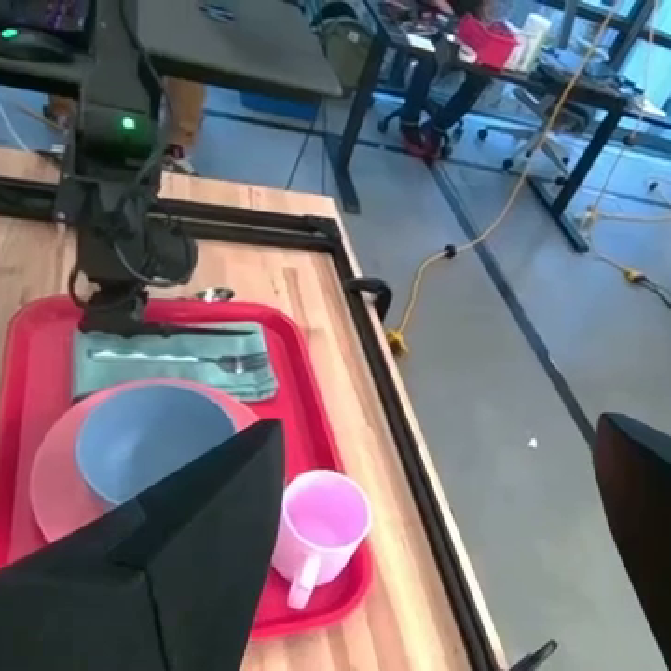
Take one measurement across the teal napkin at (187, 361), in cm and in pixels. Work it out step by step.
True size ≈ 22.9 cm
Opposite edges: (73, 361), (269, 361)
Size in pixels = 269 − 73 = 196 px
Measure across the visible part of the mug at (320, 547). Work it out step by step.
True size ≈ 11.6 cm
Opposite edges: (311, 597), (334, 472)
Size in pixels = √((334 − 311)² + (597 − 472)²) = 127 px
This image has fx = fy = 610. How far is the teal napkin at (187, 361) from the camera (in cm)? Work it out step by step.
Distance from the camera = focal length × true size / size in pixels = 610 × 22.9 / 196 = 71.3 cm
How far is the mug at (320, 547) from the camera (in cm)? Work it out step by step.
Distance from the camera = focal length × true size / size in pixels = 610 × 11.6 / 127 = 55.7 cm
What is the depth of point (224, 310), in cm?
83.5
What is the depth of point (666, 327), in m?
3.12
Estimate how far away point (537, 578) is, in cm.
173.1
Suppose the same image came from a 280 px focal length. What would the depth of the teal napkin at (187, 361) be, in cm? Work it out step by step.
Distance from the camera = focal length × true size / size in pixels = 280 × 22.9 / 196 = 32.7 cm
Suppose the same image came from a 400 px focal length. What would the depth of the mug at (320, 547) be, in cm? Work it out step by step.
Distance from the camera = focal length × true size / size in pixels = 400 × 11.6 / 127 = 36.5 cm
